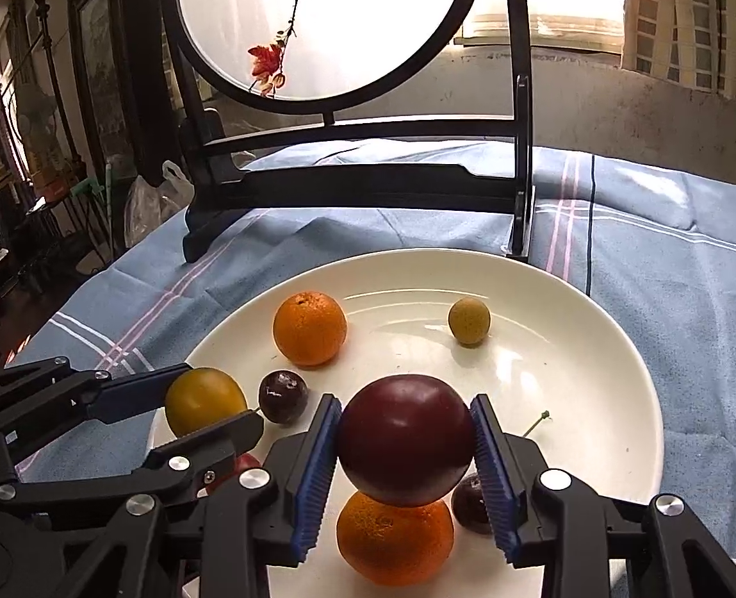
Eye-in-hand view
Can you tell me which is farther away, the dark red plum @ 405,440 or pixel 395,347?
pixel 395,347
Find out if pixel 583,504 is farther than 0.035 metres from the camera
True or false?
true
